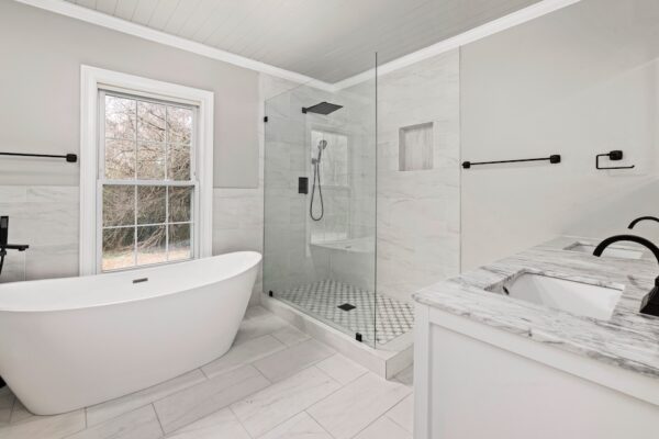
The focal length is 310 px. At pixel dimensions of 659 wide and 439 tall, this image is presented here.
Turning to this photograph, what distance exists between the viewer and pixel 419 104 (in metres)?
2.99

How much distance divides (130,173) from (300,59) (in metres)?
1.89

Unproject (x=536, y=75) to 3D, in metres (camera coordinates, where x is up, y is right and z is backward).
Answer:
(1.03, 1.48, -2.22)

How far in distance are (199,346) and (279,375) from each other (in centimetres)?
57

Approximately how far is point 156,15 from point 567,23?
9.50ft

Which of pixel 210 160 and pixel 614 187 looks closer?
pixel 614 187

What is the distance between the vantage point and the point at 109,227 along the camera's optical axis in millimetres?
2482

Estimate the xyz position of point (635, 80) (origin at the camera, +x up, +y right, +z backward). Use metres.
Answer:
(0.82, 1.81, -1.83)

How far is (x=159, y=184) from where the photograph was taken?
8.87 ft

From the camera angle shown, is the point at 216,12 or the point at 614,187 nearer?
the point at 614,187

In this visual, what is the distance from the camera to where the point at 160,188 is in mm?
2750

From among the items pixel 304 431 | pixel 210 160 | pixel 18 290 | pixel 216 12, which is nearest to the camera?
pixel 304 431

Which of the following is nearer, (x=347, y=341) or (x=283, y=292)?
(x=347, y=341)

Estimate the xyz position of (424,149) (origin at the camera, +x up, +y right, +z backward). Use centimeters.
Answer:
(69, 93, -305)

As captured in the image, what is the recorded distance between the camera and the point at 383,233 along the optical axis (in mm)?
3355

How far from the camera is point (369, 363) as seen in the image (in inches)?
82.1

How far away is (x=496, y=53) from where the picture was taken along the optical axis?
2424mm

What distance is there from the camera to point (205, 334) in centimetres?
206

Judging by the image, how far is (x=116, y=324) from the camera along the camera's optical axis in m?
1.68

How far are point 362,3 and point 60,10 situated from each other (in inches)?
82.4

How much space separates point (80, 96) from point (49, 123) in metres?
0.28

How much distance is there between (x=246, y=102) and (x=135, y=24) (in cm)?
103

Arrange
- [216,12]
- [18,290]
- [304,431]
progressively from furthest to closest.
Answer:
[216,12], [18,290], [304,431]
